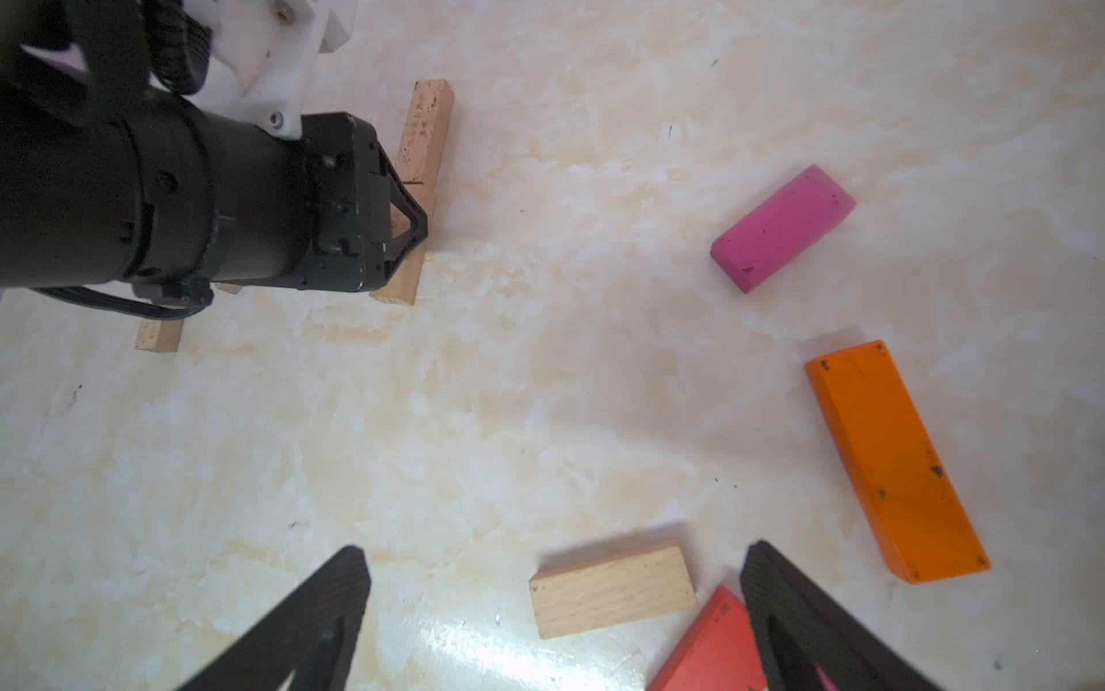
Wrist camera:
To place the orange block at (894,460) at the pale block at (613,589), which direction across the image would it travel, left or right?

Left.

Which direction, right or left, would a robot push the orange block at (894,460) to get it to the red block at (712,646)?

Left.

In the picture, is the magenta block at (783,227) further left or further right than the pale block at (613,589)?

Right.

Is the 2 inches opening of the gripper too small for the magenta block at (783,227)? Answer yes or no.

No.

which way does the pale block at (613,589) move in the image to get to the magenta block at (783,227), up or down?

Up.

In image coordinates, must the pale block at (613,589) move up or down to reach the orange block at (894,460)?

Up.

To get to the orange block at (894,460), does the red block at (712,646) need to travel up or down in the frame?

Up.

